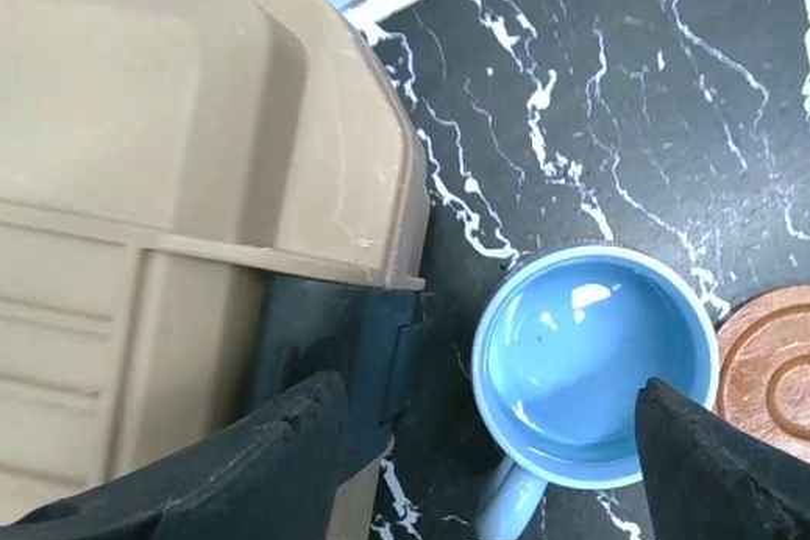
Would a small move of the gripper to the camera's right take it farther from the light blue cup? Answer: no
Pulling the light blue cup toward the side edge of the photo it's farthest from: right or left? Answer: left
